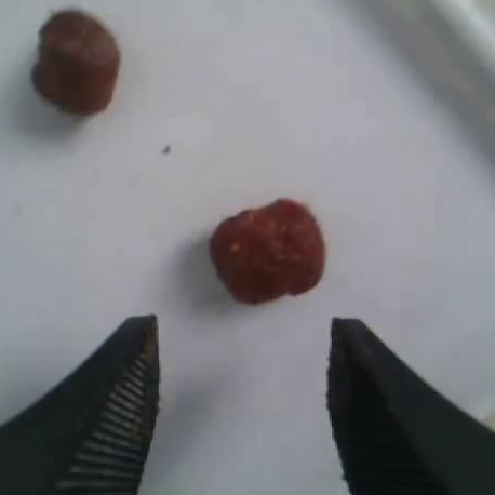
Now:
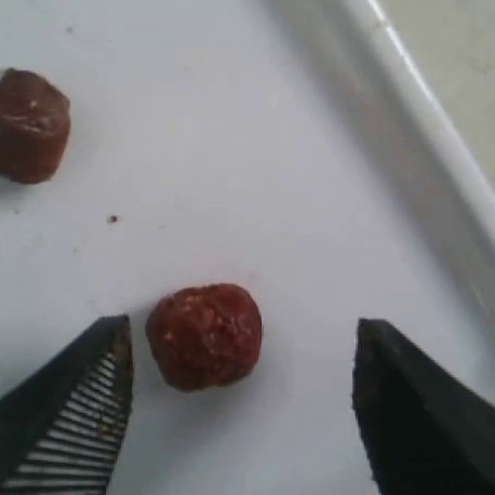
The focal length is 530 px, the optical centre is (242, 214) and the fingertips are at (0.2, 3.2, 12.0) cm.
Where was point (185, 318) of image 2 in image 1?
[249, 230]
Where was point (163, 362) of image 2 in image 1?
[229, 279]
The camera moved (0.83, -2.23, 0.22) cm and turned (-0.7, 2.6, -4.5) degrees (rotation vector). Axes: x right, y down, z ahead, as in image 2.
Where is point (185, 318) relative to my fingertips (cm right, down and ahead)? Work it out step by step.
Match in image 1: (249, 230)
Lens distortion: small
With the camera's turn undone = (249, 230) rotated by (0.7, -2.6, 4.5) degrees = (224, 223)
Disparity in y = 223 − 318 = -95 px
Pixels from centre = 223 − 214 = 9 px
Depth = (focal length × move down − pixels from centre × move ahead) ÷ disparity = (530 × (-2.23) − 9 × 0.22) ÷ (-95) = (-1181.9 − 1.98) ÷ (-95) = -1183.88 ÷ (-95) = 12.5 cm
Right of the camera = (x − centre x) × depth ÷ focal length = (185 − 242) × 12.5 ÷ 530 = -1.3 cm
Down from the camera = (y − centre y) × depth ÷ focal length = (318 − 214) × 12.5 ÷ 530 = 2.5 cm
Offset = (right, down, depth) − fingertips = (-1.3, 2.5, 12.5) − (0.2, 3.2, 12.0) = (-1.5, -0.7, 0.5) cm
Would the fingertips close on that exact spot? maybe
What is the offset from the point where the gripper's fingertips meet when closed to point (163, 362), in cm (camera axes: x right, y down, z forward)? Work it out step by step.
Match in image 1: (229, 279)
Lens distortion: small
With the camera's turn undone = (229, 279) rotated by (0.7, -2.6, 4.5) degrees = (200, 270)
Disparity in y = 270 − 362 = -92 px
Pixels from centre = 270 − 214 = 56 px
Depth = (focal length × move down − pixels from centre × move ahead) ÷ disparity = (530 × (-2.23) − 56 × 0.22) ÷ (-92) = (-1181.9 − 12.32) ÷ (-92) = -1194.22 ÷ (-92) = 13.0 cm
Right of the camera = (x − centre x) × depth ÷ focal length = (163 − 242) × 13.0 ÷ 530 = -1.9 cm
Down from the camera = (y − centre y) × depth ÷ focal length = (362 − 214) × 13.0 ÷ 530 = 3.6 cm
Offset = (right, down, depth) − fingertips = (-1.9, 3.6, 13.0) − (0.2, 3.2, 12.0) = (-2.1, 0.4, 1.0) cm
Would the fingertips close on that exact spot? maybe
